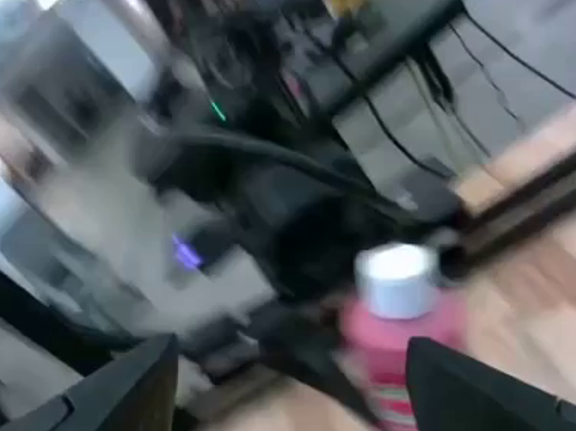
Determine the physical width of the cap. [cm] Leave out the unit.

3.2

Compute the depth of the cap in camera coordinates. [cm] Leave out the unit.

20.8

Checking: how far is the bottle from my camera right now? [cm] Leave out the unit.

20.8

